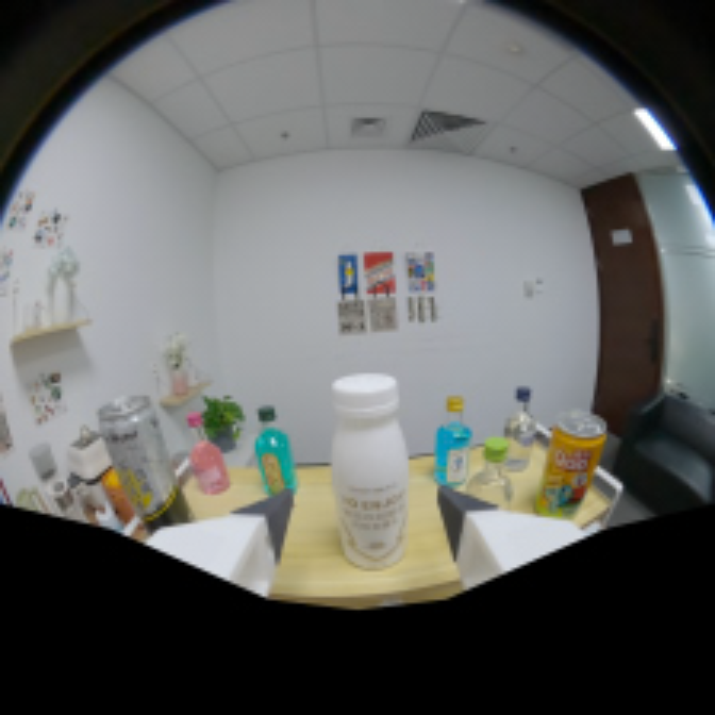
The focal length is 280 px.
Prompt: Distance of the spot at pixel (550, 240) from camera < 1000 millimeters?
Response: No

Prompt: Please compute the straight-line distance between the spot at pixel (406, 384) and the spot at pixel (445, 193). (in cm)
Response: ~153.7 centimeters

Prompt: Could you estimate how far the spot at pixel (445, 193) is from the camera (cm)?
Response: 181.5 centimeters.

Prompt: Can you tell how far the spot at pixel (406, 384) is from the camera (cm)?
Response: That's 205.1 centimeters.

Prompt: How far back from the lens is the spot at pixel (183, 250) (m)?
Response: It's 1.403 meters away.

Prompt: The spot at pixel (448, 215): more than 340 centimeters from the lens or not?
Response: No

